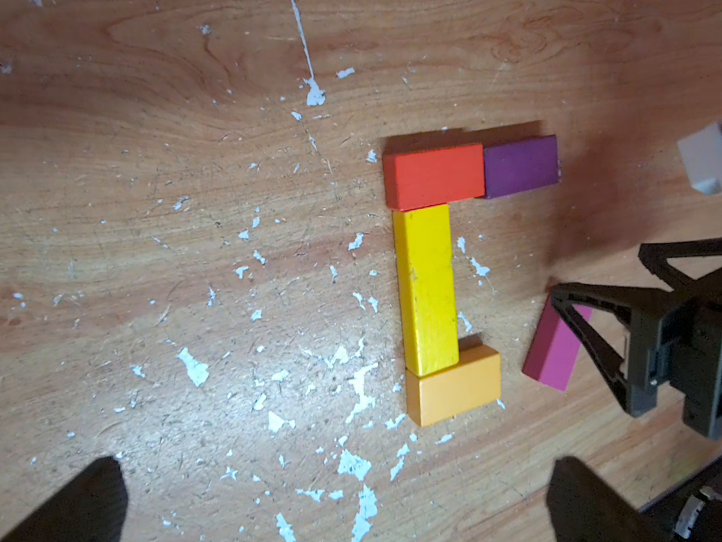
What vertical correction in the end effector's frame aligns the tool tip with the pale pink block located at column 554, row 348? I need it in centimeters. The gripper should go 10.7cm down.
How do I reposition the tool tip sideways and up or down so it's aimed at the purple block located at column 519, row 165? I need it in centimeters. About 11.2cm right and 0.4cm up.
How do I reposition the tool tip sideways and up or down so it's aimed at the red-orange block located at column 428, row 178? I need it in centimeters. About 5.2cm right and 0.6cm up.
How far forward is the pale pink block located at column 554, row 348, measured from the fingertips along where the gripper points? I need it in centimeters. 16.4cm from the fingertips.
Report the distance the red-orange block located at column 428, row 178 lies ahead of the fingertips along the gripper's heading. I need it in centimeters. Close to 16.3cm.
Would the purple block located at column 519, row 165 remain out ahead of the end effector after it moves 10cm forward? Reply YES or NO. YES.
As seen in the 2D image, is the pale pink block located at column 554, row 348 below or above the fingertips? The pale pink block located at column 554, row 348 appears above the fingertips in the 2D image.
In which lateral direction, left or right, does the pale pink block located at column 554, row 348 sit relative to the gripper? Hmm, right.
